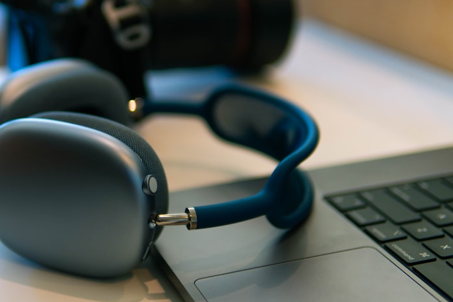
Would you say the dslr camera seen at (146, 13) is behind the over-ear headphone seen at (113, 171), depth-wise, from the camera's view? yes
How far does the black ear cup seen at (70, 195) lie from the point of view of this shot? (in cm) 47.9 cm
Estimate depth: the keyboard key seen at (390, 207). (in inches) 20.9 in
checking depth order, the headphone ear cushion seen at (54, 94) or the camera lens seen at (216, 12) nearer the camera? the headphone ear cushion
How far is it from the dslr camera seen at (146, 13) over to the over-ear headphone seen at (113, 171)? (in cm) 24.4 cm
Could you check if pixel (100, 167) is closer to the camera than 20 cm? no
